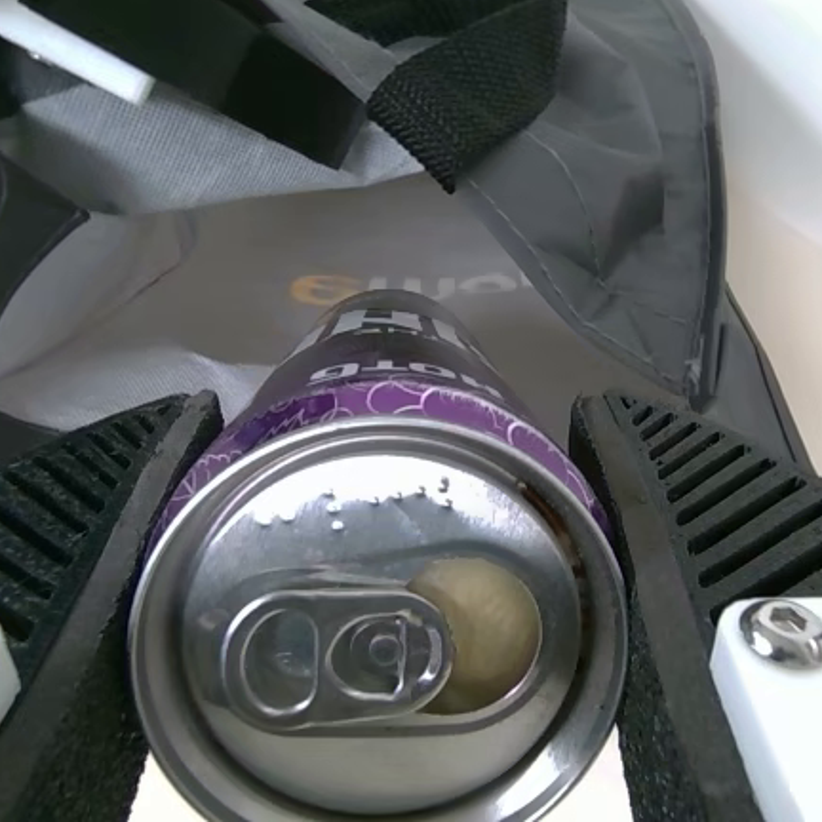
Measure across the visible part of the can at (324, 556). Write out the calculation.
True span ≈ 5.0 cm
Edges: (148, 558), (611, 554)
Apparent span = √((611 − 148)² + (558 − 554)²) = 463 px
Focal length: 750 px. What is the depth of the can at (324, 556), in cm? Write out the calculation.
Distance = focal length × true span / apparent span = 750 × 5.0 / 463 = 8.1 cm
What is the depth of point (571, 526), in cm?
8.4
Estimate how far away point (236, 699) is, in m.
0.078
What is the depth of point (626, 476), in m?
0.094
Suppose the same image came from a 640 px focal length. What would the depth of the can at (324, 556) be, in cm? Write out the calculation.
Distance = focal length × true span / apparent span = 640 × 5.0 / 463 = 6.9 cm
